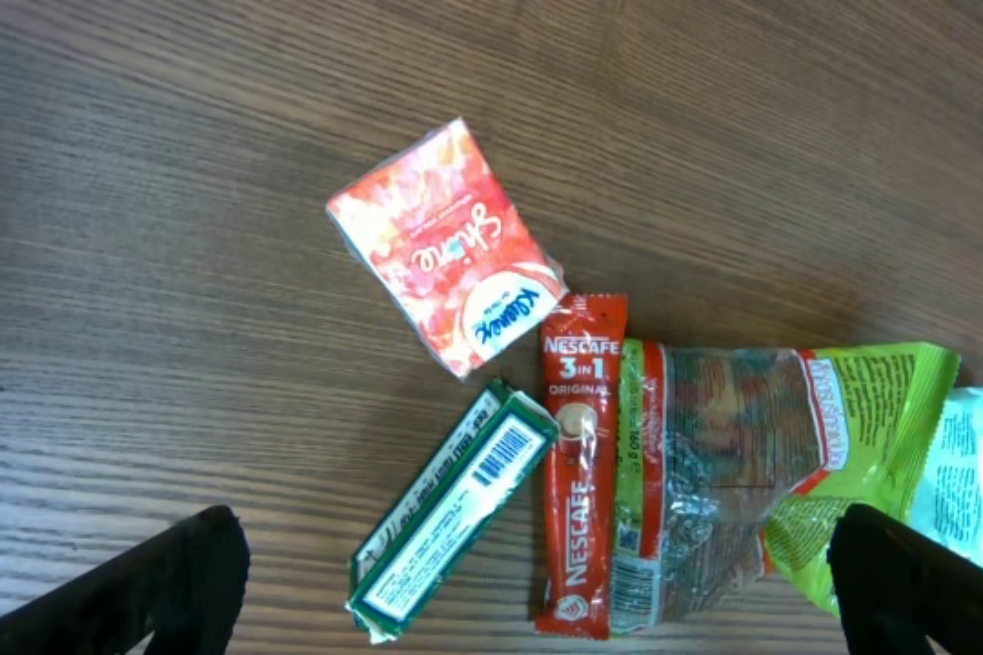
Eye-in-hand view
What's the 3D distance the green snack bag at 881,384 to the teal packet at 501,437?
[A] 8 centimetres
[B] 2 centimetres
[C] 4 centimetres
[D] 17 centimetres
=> D
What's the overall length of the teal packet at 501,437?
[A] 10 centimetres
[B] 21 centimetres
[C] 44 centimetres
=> A
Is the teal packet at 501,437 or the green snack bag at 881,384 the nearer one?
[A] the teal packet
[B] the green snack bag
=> A
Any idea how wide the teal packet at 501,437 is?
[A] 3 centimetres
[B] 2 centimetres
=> A
